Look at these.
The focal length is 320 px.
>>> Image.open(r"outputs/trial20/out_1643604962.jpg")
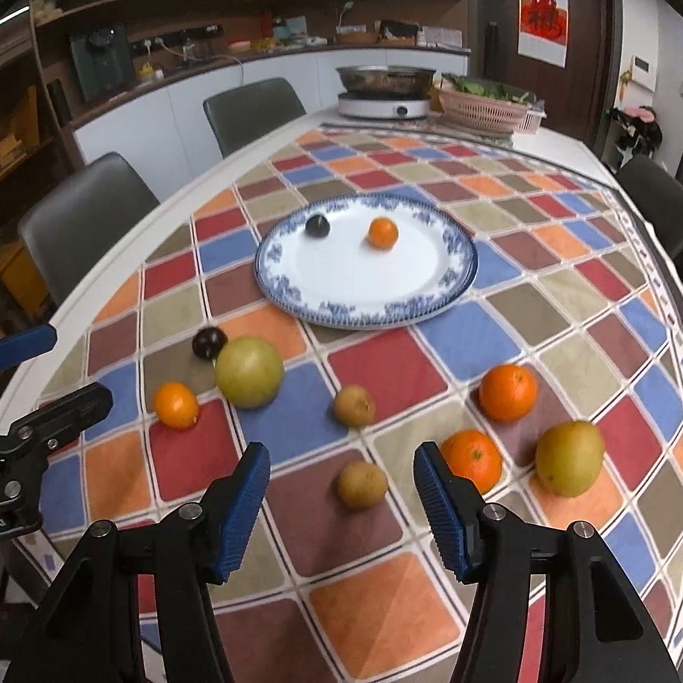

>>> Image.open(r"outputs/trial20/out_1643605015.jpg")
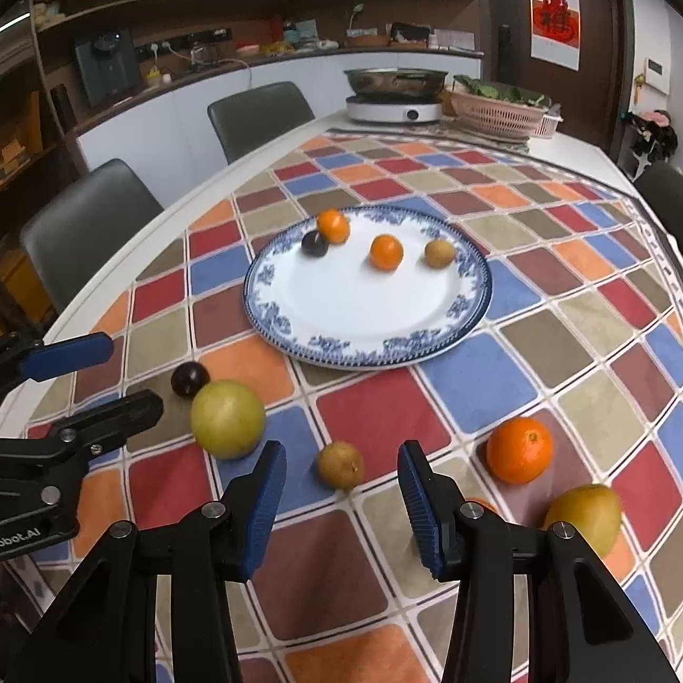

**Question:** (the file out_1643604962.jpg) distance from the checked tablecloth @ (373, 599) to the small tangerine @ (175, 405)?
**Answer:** about 18.0 cm

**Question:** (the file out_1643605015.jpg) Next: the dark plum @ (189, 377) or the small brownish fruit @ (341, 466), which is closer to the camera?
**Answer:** the small brownish fruit

